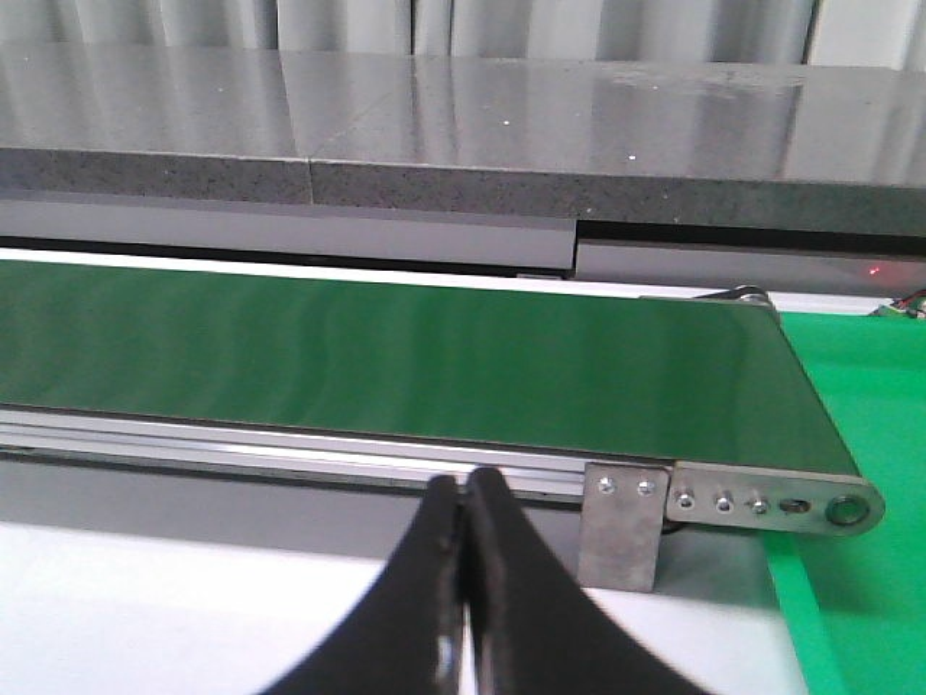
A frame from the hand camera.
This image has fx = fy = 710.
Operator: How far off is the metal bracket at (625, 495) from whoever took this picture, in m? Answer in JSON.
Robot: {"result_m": 0.299}
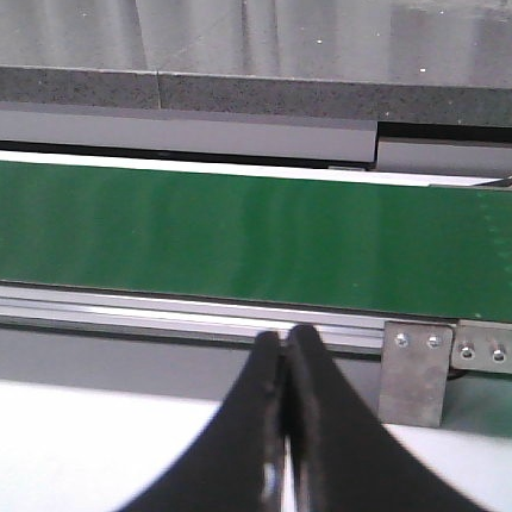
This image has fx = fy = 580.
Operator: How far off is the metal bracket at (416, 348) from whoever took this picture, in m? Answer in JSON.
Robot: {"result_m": 0.299}
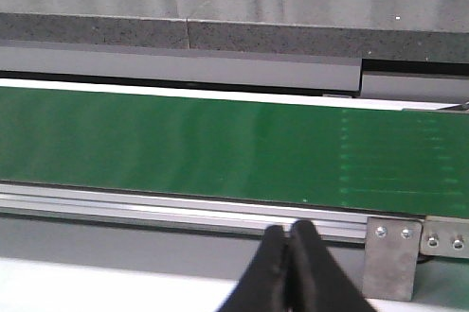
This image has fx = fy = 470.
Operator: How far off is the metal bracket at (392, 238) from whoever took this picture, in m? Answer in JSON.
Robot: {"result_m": 0.299}
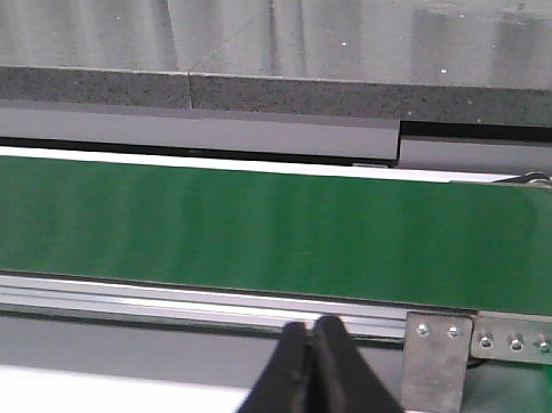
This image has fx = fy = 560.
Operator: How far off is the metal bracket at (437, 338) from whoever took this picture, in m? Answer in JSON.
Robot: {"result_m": 0.298}
